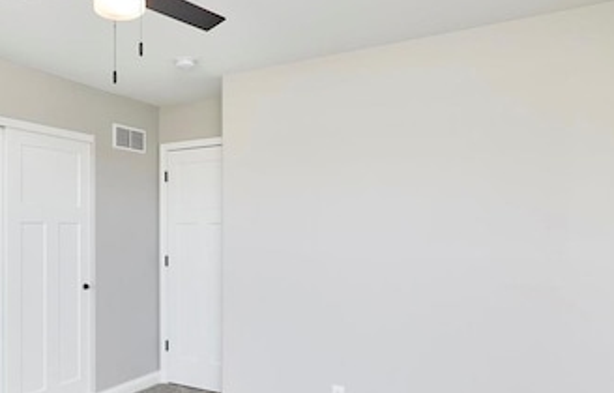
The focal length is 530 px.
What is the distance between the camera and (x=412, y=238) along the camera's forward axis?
3.25 m

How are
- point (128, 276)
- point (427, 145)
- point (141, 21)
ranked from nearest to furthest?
point (141, 21) → point (427, 145) → point (128, 276)

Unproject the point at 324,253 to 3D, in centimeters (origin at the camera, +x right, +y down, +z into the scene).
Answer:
(9, 37, 344)

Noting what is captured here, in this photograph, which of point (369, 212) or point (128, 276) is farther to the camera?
point (128, 276)

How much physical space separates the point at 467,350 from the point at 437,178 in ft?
3.14

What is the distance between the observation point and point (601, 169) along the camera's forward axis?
292cm

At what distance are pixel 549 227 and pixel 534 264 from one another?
0.65 feet

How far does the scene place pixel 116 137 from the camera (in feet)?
13.4

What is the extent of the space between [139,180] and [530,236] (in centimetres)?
284

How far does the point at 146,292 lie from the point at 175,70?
188cm

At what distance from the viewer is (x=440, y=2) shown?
2831 mm

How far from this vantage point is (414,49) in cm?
332

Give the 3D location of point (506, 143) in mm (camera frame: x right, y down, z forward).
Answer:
(990, -261, 3104)

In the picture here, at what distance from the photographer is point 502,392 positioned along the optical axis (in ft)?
9.89

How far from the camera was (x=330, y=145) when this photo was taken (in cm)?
349

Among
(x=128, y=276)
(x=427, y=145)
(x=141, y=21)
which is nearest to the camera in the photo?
(x=141, y=21)

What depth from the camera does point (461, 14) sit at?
299 centimetres

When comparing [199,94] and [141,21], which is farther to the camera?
[199,94]

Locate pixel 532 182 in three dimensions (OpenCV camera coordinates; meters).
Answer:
(1.10, -0.05, 3.04)

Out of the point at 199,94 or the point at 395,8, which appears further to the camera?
the point at 199,94

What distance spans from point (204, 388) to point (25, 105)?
2614mm

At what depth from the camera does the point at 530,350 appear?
2978 mm

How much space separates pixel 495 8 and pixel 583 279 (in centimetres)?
139
